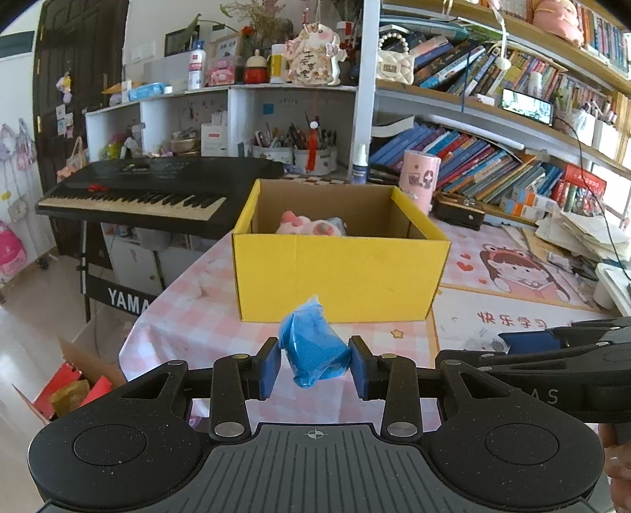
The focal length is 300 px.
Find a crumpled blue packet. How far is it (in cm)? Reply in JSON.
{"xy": [314, 347], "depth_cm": 13.3}
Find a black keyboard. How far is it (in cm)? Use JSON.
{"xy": [158, 186], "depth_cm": 69.9}
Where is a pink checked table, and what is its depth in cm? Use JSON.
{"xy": [189, 316], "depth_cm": 33.9}
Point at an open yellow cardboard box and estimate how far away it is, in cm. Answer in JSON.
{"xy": [339, 272], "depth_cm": 30.9}
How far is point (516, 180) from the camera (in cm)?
70.2
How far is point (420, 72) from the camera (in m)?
0.62
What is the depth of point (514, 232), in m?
0.68
